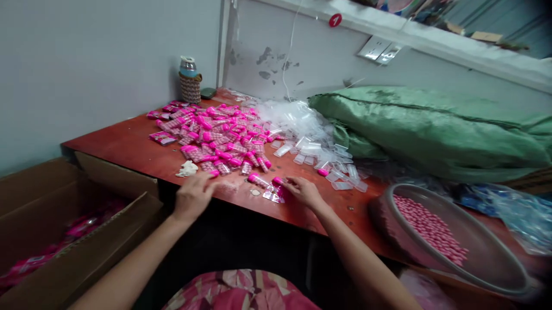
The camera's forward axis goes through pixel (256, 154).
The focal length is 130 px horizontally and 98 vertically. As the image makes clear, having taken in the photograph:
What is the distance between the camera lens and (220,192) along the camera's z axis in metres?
0.371

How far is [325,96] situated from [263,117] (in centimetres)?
30.9

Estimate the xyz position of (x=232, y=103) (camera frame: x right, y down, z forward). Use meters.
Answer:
(-0.144, -0.398, 0.796)

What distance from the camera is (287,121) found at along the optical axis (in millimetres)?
620

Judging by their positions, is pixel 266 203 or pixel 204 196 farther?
pixel 266 203

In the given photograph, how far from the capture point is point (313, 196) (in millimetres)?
335

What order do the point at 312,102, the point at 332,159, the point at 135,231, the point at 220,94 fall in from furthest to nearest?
the point at 220,94 → the point at 312,102 → the point at 332,159 → the point at 135,231

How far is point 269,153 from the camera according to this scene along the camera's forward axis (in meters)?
0.540

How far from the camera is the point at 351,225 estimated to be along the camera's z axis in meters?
0.401

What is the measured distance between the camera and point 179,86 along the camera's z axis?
0.597 metres

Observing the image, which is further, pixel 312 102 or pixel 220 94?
pixel 220 94

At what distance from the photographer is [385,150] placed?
0.576m

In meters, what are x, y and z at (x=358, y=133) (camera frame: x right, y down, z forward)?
(0.421, -0.111, 0.555)

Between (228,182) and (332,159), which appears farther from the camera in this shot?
(332,159)

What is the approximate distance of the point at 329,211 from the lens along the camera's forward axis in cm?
30.7

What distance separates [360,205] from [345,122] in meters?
0.429

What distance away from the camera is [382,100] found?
538 mm

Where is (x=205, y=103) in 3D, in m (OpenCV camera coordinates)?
(-0.262, -0.343, 0.690)

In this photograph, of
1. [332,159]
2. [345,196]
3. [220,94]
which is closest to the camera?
[345,196]

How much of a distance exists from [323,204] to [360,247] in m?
0.107

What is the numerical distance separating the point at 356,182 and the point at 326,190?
16.1 centimetres

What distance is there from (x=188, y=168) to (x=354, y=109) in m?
0.682

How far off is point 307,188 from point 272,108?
0.607 metres
